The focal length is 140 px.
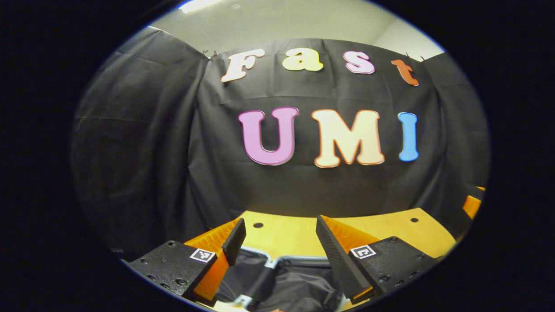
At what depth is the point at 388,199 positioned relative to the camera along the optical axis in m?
0.537

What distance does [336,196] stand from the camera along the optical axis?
0.636 m

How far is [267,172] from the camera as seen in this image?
0.742 metres

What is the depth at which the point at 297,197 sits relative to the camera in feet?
2.323

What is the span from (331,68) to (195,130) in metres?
0.933

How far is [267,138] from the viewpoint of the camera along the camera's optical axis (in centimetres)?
70.3

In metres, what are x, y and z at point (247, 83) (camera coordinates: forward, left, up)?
(0.700, 0.173, 0.468)

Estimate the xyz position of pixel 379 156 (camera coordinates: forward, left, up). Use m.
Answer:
(0.529, -0.465, 0.001)

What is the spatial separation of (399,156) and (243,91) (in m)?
0.910

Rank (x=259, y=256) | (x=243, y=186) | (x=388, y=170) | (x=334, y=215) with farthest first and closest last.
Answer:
(x=243, y=186) → (x=334, y=215) → (x=388, y=170) → (x=259, y=256)

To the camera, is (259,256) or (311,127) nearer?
(259,256)

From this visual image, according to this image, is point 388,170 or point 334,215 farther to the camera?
point 334,215

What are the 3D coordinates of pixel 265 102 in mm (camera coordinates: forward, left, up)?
(684, 63, 312)

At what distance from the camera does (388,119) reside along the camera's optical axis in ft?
1.601

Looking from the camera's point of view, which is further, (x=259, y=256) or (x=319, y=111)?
(x=319, y=111)

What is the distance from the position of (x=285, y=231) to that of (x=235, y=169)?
0.486 meters

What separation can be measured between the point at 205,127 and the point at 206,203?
624 mm

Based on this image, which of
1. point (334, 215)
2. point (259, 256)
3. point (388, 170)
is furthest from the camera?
point (334, 215)

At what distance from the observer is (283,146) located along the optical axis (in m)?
0.668

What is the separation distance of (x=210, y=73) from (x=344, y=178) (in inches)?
45.20

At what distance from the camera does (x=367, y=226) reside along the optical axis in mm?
478

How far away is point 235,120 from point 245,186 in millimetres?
440

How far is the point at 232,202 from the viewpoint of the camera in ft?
2.893
